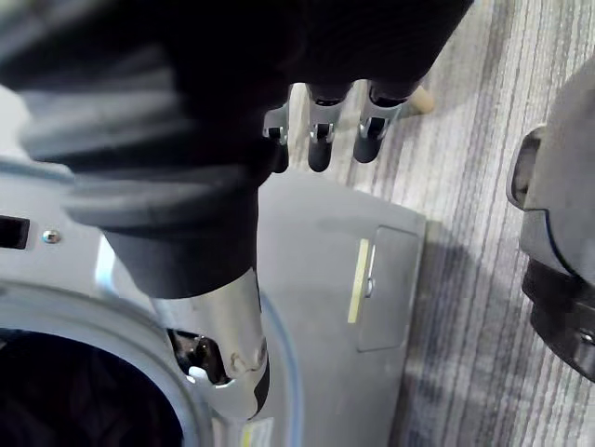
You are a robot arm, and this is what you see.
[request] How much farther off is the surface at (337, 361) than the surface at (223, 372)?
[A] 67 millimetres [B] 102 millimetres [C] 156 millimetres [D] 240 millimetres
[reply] [D]
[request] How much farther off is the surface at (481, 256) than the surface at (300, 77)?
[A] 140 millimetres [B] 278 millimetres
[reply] [B]
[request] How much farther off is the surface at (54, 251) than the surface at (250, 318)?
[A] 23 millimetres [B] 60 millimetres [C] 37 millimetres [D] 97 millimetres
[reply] [D]
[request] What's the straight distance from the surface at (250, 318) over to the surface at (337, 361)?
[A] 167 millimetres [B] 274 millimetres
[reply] [B]
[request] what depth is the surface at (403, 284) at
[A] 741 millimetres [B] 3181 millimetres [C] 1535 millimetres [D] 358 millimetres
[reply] [D]
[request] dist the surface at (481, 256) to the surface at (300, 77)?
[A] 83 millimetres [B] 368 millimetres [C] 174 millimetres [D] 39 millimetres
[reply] [B]
